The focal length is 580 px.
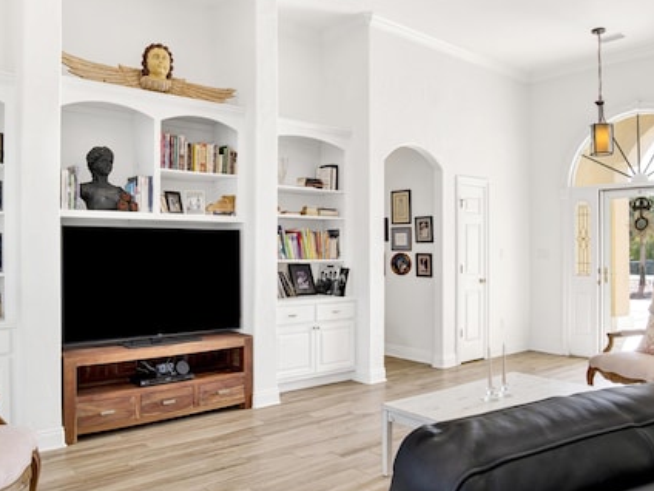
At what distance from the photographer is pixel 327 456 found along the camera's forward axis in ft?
12.0

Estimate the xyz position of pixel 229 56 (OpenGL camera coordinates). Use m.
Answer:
(-0.86, 1.66, -5.06)

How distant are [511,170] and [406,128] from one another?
6.18 feet

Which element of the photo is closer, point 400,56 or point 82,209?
point 82,209

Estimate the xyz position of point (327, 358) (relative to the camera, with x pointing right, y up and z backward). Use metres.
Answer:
(0.01, -1.06, -5.44)

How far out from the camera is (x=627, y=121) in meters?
6.66

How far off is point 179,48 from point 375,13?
191 centimetres

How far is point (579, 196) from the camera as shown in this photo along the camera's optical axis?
698cm

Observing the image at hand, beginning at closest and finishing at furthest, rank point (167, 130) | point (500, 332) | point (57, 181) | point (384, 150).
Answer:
point (57, 181) → point (167, 130) → point (384, 150) → point (500, 332)

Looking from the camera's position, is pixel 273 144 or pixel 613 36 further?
pixel 613 36

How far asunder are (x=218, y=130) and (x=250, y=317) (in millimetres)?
1636

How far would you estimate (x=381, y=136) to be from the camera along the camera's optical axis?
579cm

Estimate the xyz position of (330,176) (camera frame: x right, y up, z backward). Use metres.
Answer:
(0.04, 0.68, -5.75)

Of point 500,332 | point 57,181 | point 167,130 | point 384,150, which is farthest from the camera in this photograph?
point 500,332

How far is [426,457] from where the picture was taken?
90 centimetres

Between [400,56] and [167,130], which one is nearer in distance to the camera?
[167,130]

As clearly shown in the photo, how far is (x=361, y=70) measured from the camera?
226 inches

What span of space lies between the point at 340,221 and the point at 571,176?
3.11 meters

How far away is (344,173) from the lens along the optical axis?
5.76 metres

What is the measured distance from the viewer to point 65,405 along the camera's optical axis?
3.80m

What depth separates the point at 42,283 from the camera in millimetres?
3720

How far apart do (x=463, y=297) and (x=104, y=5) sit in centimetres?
461

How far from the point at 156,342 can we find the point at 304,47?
11.1 feet
